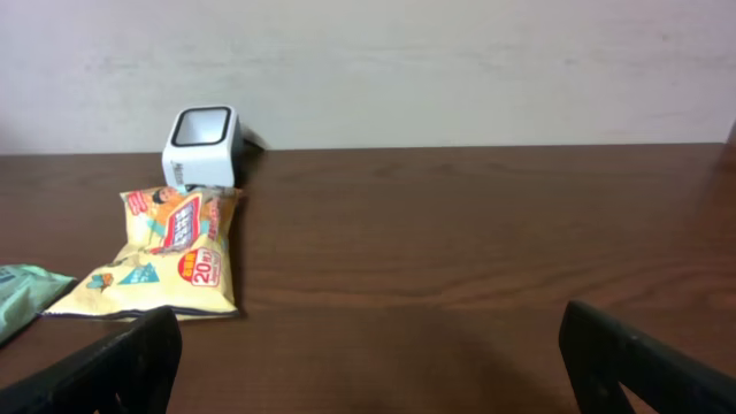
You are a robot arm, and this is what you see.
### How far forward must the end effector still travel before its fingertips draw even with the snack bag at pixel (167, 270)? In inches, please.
7.0 in ahead.

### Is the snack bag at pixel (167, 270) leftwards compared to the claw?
Yep.

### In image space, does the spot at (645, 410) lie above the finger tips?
Nope.

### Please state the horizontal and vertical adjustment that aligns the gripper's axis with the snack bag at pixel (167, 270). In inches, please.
You'd move 6.3 in left and 4.0 in down.

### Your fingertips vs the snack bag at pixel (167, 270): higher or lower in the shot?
The fingertips are lower in the shot.

